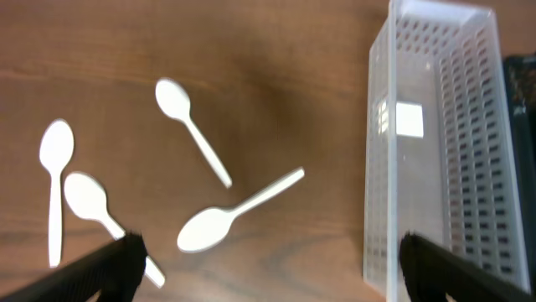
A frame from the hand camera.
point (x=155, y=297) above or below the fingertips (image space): below
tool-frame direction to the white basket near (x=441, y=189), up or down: down
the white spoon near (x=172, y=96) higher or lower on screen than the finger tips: higher
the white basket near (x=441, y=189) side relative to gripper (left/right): right
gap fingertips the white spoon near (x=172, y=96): 0.31 meters
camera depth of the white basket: 0.35 meters
